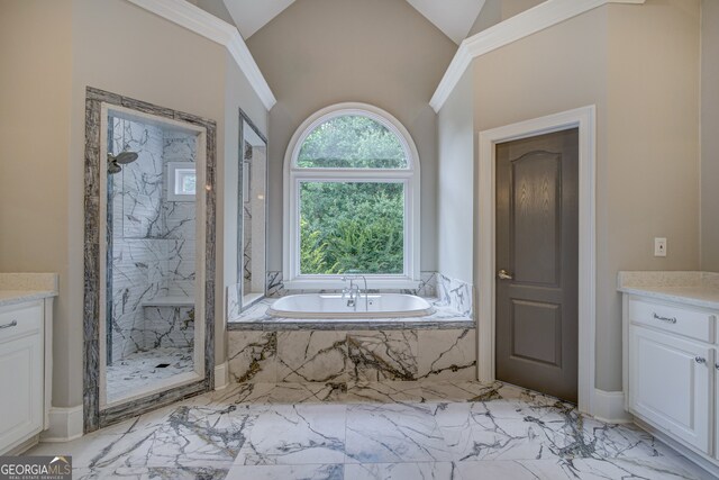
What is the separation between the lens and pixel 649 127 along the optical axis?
7.54 ft

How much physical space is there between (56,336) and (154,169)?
2243 mm

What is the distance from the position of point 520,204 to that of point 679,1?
1.59 metres

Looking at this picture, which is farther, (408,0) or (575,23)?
(408,0)

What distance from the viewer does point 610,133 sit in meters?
2.29

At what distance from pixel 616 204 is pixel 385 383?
6.70ft

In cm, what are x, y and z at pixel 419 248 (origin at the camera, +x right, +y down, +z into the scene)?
(67, 10, 397)

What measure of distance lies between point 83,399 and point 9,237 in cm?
103

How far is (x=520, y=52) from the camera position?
2.64 metres

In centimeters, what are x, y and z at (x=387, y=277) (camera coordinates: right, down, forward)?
(31, 42, 400)

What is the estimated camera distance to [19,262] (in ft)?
6.70

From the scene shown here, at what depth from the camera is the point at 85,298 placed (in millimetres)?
2098

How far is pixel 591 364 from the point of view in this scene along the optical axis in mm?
2344

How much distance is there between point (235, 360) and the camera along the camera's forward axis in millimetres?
2779

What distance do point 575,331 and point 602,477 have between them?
963 millimetres

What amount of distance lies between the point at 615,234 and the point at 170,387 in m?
3.14

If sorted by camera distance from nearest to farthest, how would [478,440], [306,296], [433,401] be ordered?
[478,440], [433,401], [306,296]

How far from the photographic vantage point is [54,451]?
192 cm

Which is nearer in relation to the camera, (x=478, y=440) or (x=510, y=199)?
(x=478, y=440)

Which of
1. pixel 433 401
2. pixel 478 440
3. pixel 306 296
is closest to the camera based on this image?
pixel 478 440

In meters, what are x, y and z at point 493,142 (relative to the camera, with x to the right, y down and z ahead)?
(1.06, -0.77, 2.81)

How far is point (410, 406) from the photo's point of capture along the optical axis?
8.04ft
